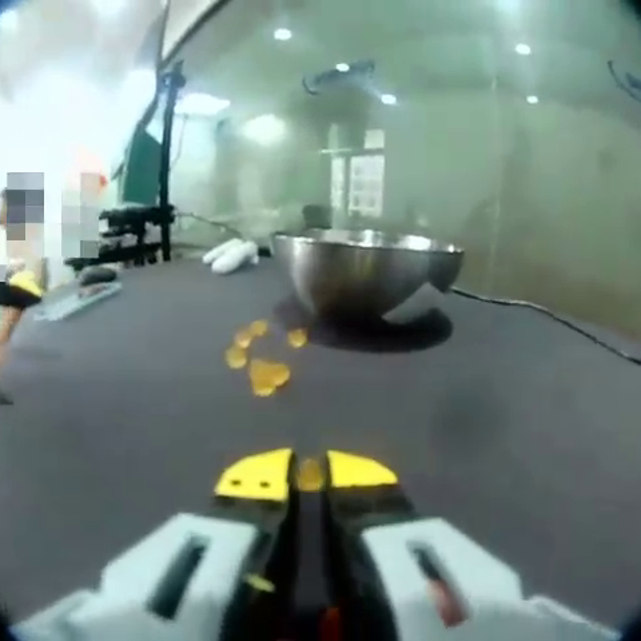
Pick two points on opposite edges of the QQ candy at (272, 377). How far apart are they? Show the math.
Real size ≈ 2.7 cm
Opposite edges: (250, 377), (289, 377)
Apparent size = 289 − 250 = 39 px
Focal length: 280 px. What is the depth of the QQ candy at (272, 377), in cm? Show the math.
Distance from the camera = focal length × real size ÷ apparent size = 280 × 2.7 ÷ 39 = 19.4 cm
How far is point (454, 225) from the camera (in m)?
0.475
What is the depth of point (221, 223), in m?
1.065
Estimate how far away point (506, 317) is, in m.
0.326
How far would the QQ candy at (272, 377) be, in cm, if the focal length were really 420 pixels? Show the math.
Distance from the camera = focal length × real size ÷ apparent size = 420 × 2.7 ÷ 39 = 29.1 cm
